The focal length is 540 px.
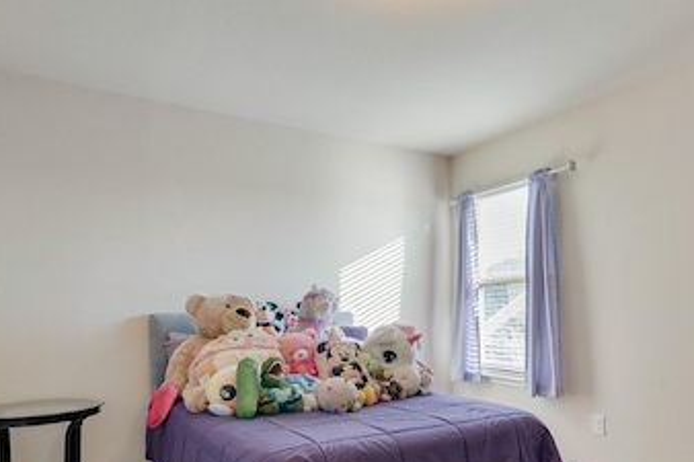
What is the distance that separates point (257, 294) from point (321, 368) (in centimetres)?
111

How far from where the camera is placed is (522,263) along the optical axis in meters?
3.91

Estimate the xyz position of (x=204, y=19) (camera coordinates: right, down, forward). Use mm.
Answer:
(-638, -948, 2757)

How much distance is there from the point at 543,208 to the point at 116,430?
3.06 m

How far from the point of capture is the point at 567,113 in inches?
145

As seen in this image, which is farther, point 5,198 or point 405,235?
point 405,235

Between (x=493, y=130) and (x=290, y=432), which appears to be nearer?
(x=290, y=432)

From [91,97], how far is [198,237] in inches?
39.7

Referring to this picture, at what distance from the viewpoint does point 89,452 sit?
3215mm

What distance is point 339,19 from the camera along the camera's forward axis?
2697 millimetres

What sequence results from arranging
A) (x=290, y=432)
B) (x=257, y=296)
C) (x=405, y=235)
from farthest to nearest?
(x=405, y=235), (x=257, y=296), (x=290, y=432)

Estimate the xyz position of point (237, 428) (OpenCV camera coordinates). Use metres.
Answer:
(-0.45, 0.83, 2.22)

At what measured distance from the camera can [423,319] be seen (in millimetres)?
4524

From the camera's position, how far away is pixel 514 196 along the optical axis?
4071mm

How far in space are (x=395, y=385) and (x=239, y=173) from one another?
1.92m

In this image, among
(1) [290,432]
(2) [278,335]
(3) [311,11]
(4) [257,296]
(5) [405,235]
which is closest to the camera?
(1) [290,432]

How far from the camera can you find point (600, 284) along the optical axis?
129 inches

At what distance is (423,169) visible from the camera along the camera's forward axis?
4.71 metres

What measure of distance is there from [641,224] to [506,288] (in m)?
1.19

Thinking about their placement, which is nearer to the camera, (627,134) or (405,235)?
(627,134)

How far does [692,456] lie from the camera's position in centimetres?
261

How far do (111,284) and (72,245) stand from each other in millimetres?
303

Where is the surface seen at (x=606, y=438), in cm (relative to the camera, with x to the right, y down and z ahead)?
(163, 130, 310)
